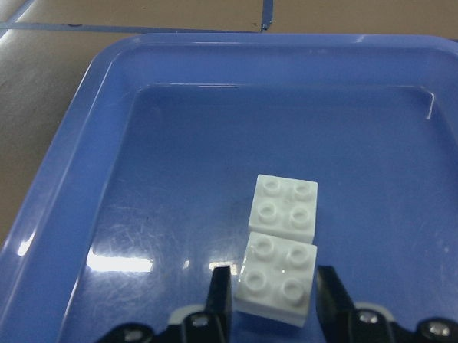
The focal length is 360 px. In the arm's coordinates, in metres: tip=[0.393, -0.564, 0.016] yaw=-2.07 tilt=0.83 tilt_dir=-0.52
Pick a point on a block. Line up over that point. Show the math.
Block: at (273, 289)
Spot straight below the gripper: (273, 287)
Offset right in the image ≈ -0.001 m
Offset up in the image ≈ -0.003 m
Image right, in the arm's axes = (cos(yaw), sin(yaw)) = (cos(-2.07), sin(-2.07)) = (-0.479, -0.878)
Image up, in the arm's axes = (-sin(yaw), cos(yaw)) = (0.878, -0.479)
Move = offset right × image right + offset up × image up = -0.001 × (-0.479, -0.878) + (-0.003) × (0.878, -0.479) = (-0.002, 0.002) m
Goal = tip + move = (0.393, -0.564) + (-0.002, 0.002) = (0.391, -0.562) m
Distance to move = √((-0.002)² + 0.002²) = 0.003 m
Lined up before the move (within 0.02 m)? 0.003 < 0.02, so yes
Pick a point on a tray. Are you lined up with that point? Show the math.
Tray: at (136, 205)
Spot straight below the gripper: (273, 287)
Offset right in the image ≈ -0.074 m
Offset up in the image ≈ 0.054 m
Image right, in the arm's axes = (cos(yaw), sin(yaw)) = (cos(-2.07), sin(-2.07)) = (-0.479, -0.878)
Image up, in the arm's axes = (-sin(yaw), cos(yaw)) = (0.878, -0.479)
Move = offset right × image right + offset up × image up = -0.074 × (-0.479, -0.878) + 0.054 × (0.878, -0.479) = (0.083, 0.039) m
Goal = tip + move = (0.393, -0.564) + (0.083, 0.039) = (0.476, -0.525) m
Distance to move = √(0.083² + 0.039²) = 0.092 m
Lined up (within 0.02 m)? 0.092 ≥ 0.02, so no
